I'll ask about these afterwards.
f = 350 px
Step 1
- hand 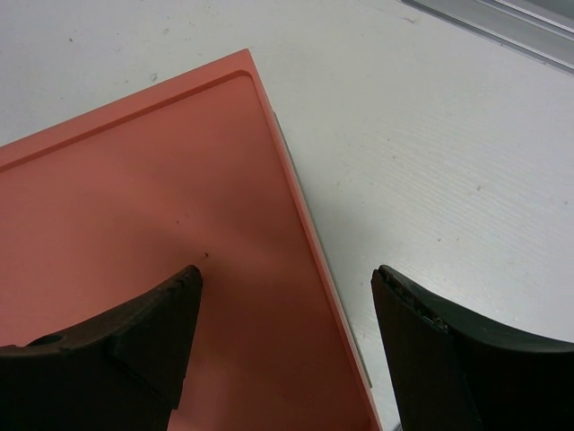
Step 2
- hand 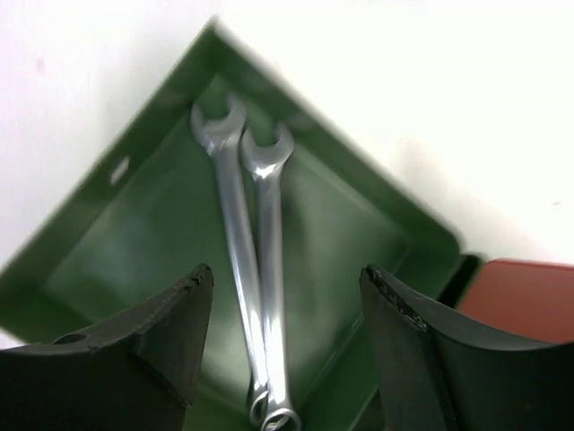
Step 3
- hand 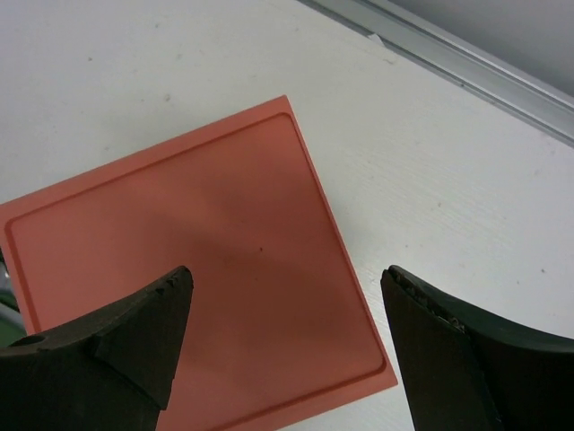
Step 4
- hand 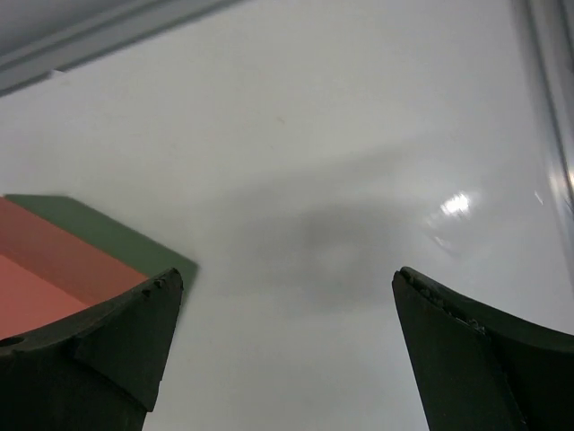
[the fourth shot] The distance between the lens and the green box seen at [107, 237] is 38.8 centimetres.
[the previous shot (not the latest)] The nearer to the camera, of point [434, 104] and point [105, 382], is point [105, 382].
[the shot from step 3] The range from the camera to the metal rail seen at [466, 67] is 35.8 centimetres.
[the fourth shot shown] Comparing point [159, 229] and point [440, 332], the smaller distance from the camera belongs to point [440, 332].
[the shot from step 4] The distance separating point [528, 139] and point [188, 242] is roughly 32.5 centimetres.
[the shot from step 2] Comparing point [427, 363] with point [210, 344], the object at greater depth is point [210, 344].
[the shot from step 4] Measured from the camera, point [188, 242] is 36.6 centimetres away.
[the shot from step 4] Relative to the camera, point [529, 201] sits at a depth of 29.1 centimetres.
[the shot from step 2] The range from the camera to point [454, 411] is 6.7 centimetres.
